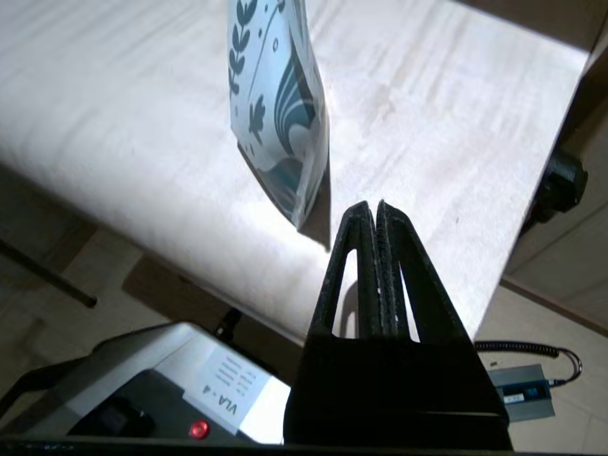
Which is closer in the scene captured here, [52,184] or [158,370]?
[52,184]

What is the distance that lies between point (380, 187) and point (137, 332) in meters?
0.63

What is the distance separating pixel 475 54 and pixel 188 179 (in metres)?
0.17

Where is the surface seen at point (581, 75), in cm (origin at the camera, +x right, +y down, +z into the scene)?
(15.6, -8.6, 21.6)

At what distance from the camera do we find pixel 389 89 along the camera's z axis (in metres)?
0.22

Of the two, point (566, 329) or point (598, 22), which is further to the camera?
point (566, 329)

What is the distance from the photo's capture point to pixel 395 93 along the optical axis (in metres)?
0.22

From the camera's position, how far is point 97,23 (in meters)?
0.25

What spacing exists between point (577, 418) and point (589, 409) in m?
0.04

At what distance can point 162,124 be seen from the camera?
216 mm

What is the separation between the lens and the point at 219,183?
20.0 cm

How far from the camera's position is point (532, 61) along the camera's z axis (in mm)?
221

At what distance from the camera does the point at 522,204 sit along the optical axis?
18.6 cm

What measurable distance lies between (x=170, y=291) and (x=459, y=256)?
0.91 meters

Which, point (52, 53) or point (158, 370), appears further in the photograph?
point (158, 370)

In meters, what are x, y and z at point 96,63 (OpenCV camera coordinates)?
(-0.113, -0.090, 0.235)

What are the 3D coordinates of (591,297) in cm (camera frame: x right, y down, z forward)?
(61.5, 15.0, 81.9)

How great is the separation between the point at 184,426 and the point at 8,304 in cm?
62.3

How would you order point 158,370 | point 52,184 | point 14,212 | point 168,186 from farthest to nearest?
1. point 14,212
2. point 158,370
3. point 52,184
4. point 168,186

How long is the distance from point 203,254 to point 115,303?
88.7 cm

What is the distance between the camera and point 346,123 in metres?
0.21

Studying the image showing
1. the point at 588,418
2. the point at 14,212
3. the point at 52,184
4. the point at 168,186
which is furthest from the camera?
the point at 14,212

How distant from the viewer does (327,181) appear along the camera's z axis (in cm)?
19.7
